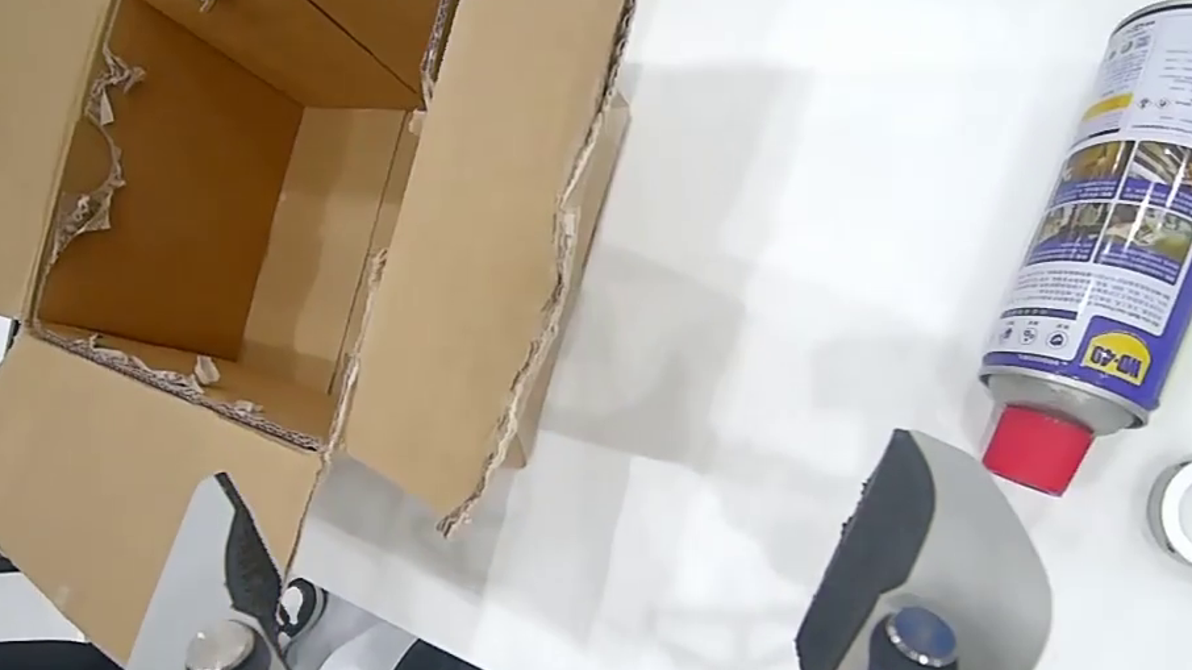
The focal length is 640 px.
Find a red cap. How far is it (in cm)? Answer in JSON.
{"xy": [1038, 450], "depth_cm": 24.9}
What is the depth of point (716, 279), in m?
0.366
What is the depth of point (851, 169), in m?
0.334
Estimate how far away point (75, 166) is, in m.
0.402
